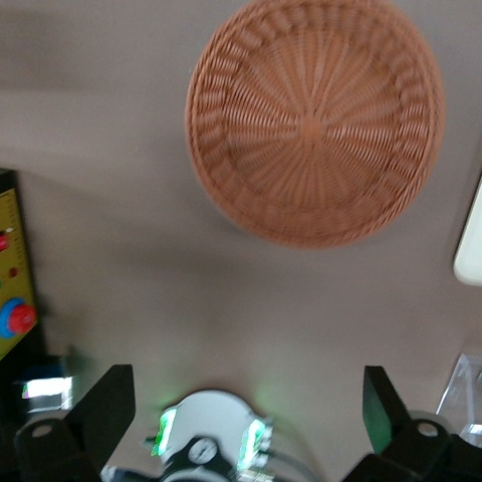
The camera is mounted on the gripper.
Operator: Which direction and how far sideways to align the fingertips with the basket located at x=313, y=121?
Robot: Right 2.2 in.
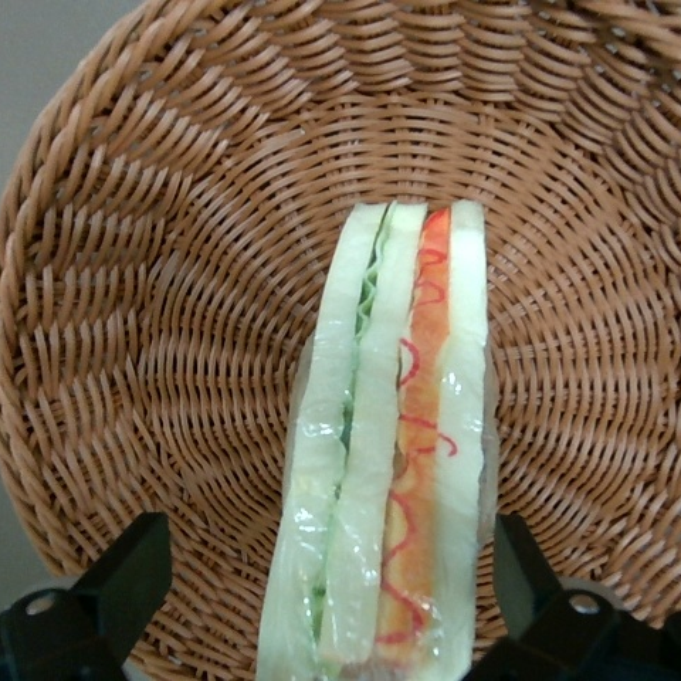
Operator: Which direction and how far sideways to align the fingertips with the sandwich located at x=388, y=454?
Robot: Right 0.6 in.
